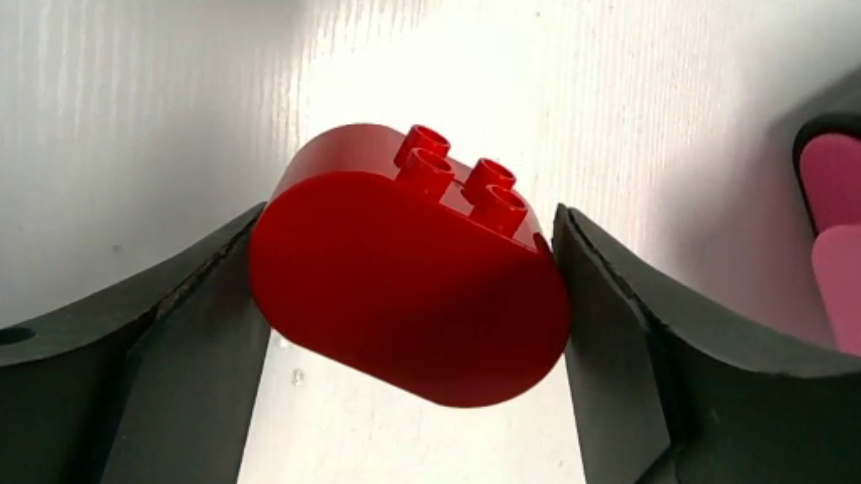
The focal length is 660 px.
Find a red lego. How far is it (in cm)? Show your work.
Location: (402, 263)
Edge pixels: (273, 198), (568, 324)
Apparent size = √((568 - 273)² + (324 - 198)²) = 321 px
Physical size ≈ 5.9 cm
Distance from the camera = focal length · physical size / apparent size = 660 · 5.9 / 321 = 12.1 cm
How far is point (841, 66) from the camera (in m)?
0.361
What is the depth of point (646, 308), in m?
0.089
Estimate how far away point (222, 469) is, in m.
0.110
